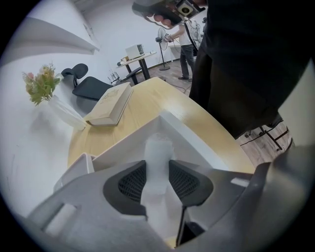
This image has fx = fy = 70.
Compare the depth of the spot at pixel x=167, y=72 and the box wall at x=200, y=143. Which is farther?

spot at pixel x=167, y=72

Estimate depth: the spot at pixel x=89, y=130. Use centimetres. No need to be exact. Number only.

27

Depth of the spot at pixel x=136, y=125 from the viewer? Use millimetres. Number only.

232

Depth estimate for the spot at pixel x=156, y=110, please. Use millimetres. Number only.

252

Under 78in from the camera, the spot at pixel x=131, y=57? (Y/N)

Y

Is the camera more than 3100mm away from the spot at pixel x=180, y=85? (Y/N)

N

